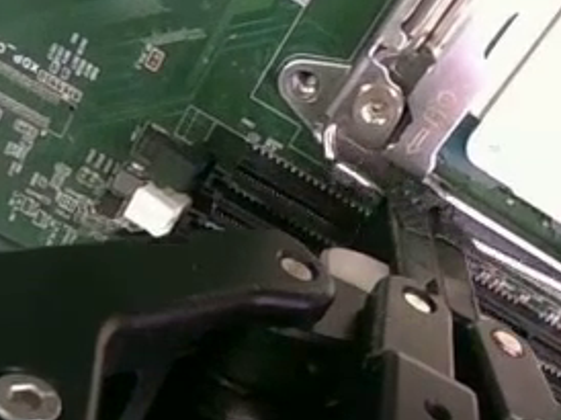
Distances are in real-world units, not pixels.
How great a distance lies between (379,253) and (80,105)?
0.204ft

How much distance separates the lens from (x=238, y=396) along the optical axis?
10.7 centimetres

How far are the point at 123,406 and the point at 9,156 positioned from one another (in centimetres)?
8.6

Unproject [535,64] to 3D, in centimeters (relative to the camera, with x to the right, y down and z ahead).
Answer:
(4.3, -2.4, 13.5)

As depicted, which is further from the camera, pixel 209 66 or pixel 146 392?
pixel 209 66

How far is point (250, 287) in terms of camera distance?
10.2 cm

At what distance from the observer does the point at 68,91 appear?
0.156 meters

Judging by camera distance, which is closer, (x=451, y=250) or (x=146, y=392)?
(x=146, y=392)

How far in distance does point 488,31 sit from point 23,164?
0.300 ft

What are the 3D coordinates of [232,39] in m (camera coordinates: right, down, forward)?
(-0.008, -0.030, 0.148)

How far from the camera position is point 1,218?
17.1 cm

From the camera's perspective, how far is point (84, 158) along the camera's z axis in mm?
163

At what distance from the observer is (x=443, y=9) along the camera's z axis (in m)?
0.135

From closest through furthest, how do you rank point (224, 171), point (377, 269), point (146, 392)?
point (146, 392), point (377, 269), point (224, 171)

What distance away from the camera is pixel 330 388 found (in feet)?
0.362

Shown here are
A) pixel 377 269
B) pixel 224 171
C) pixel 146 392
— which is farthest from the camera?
pixel 224 171

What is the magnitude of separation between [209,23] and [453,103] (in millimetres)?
45

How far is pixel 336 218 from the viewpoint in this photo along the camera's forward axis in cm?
16.0

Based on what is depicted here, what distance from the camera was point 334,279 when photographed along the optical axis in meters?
0.122

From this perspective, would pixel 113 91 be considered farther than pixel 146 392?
Yes

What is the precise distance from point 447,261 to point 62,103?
0.252 feet

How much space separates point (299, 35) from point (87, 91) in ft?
0.135

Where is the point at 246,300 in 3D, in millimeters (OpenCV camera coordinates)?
(-4, 11, 101)
